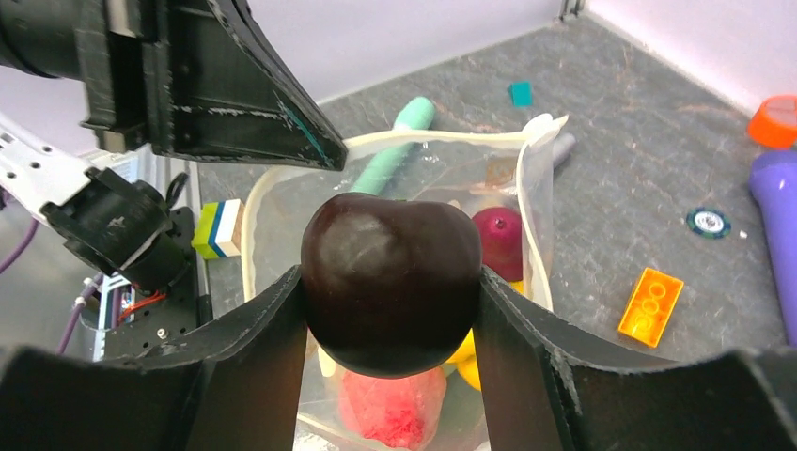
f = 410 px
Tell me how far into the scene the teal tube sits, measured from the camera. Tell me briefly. Depth: 54.4cm.
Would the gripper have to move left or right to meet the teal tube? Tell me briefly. Confirmed: right.
